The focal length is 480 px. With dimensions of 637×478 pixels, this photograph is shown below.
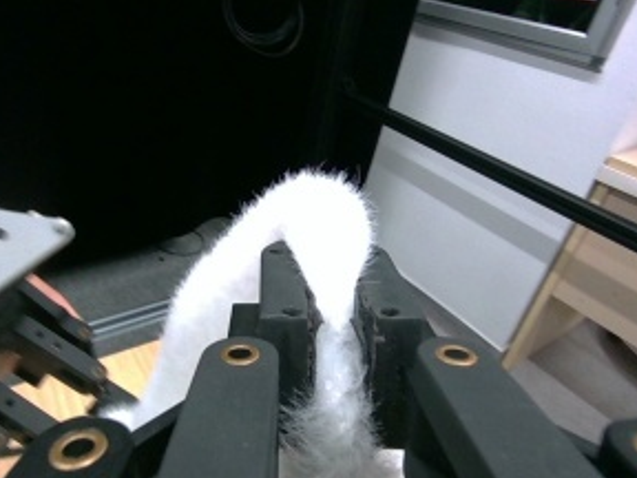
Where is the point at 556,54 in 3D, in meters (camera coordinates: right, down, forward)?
(0.562, -0.439, 1.193)

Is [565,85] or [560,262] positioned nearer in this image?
[565,85]

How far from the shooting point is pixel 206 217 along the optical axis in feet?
5.70

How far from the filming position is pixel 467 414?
5.8cm

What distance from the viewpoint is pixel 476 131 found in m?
1.41

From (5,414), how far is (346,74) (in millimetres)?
1247

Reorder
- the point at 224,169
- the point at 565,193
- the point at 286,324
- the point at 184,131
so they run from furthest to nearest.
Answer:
the point at 224,169, the point at 184,131, the point at 565,193, the point at 286,324

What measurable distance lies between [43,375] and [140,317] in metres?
1.29

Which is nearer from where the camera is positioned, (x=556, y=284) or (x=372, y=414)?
(x=372, y=414)

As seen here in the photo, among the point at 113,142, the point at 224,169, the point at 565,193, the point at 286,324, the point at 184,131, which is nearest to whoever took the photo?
the point at 286,324

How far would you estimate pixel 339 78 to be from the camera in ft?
4.28

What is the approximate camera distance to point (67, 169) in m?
1.30

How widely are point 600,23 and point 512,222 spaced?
53.1 centimetres

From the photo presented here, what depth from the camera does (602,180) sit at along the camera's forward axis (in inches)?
47.51

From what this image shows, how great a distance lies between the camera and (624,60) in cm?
111.2

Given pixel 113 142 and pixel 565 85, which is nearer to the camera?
pixel 565 85

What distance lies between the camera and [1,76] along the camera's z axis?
1.06m

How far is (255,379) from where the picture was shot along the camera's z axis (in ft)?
0.21

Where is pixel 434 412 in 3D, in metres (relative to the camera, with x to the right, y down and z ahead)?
(0.015, 0.023, 0.065)

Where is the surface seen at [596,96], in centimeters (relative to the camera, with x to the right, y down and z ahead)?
(63.9, -33.0, 116.7)

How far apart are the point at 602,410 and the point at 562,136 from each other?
85.3cm

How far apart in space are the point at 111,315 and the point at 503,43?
1.35 metres

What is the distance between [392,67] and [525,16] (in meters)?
0.36
